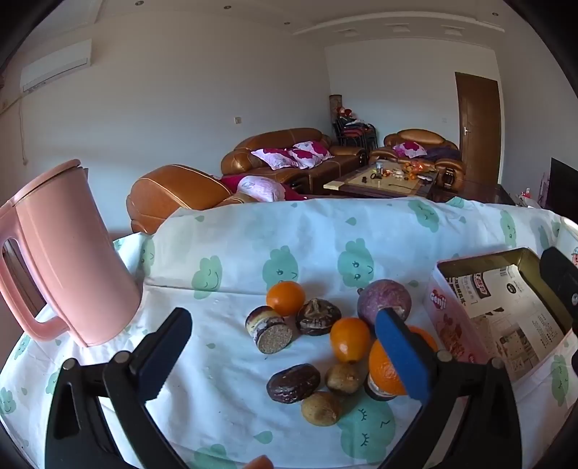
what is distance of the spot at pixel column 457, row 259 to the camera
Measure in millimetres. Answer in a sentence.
It's 181 millimeters away.
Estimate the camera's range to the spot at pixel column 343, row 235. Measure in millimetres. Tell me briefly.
267 millimeters.
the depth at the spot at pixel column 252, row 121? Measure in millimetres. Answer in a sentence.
It's about 2651 millimeters away.
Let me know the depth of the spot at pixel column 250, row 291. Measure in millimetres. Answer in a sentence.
I'd estimate 262 millimeters.
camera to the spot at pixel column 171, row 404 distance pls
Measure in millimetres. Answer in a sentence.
That's 132 millimeters.
